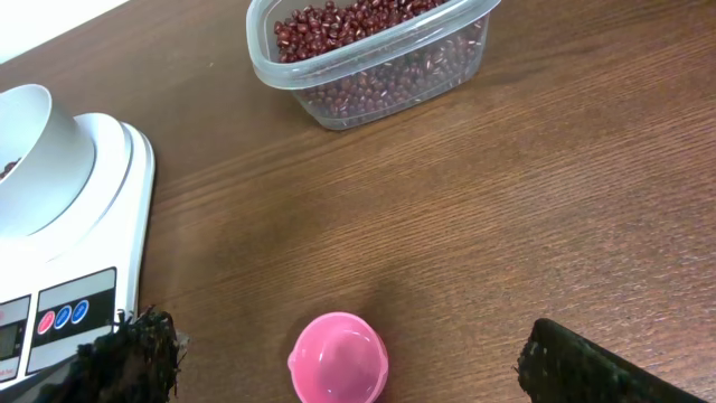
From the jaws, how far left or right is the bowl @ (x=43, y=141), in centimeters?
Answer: 20.2cm left
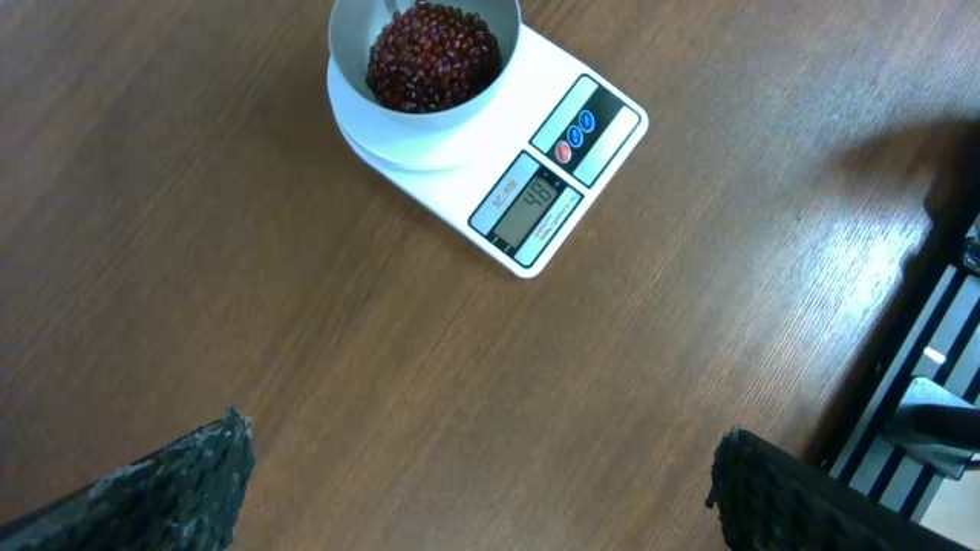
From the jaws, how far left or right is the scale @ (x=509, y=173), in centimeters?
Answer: 1.3cm right
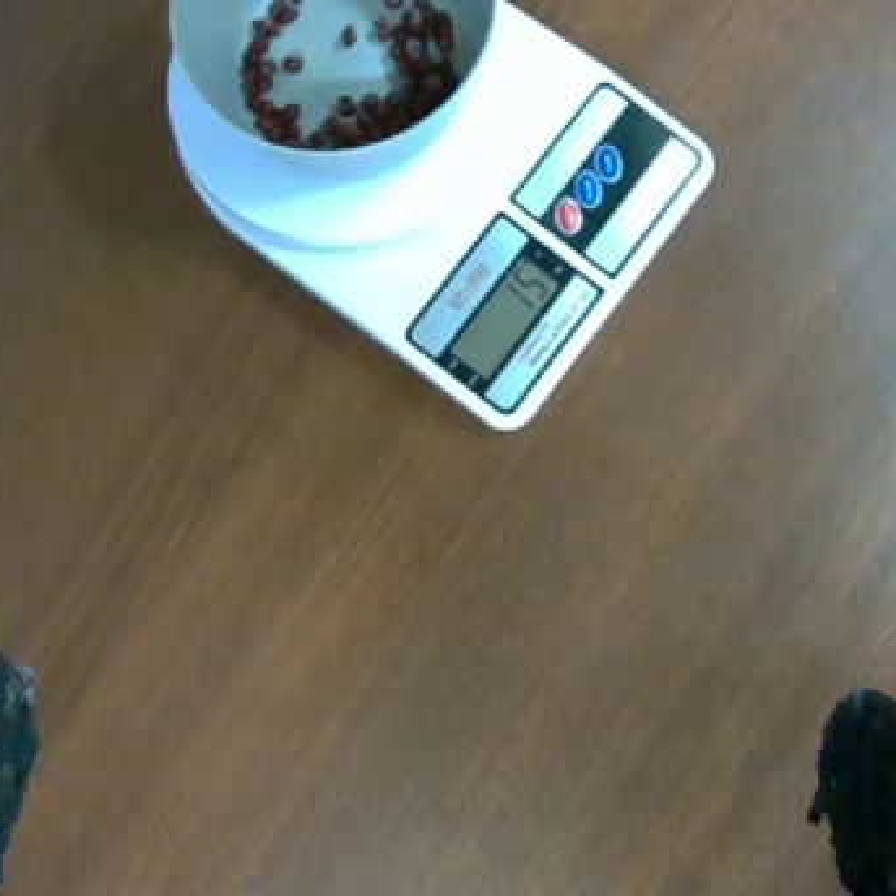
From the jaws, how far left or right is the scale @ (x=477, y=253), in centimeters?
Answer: 1.5cm right
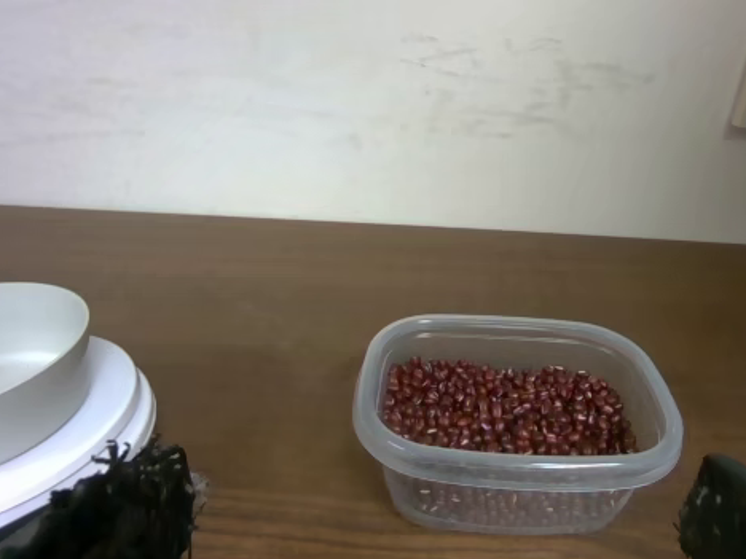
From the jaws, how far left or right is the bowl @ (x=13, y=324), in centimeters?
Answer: 25.6cm left
